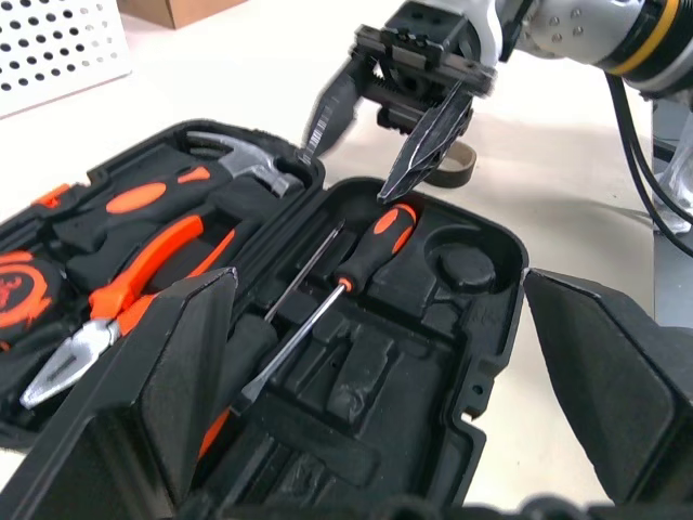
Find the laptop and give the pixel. No laptop in view.
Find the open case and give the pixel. (x=433, y=359)
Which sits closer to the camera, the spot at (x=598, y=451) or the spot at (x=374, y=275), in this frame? spot at (x=598, y=451)
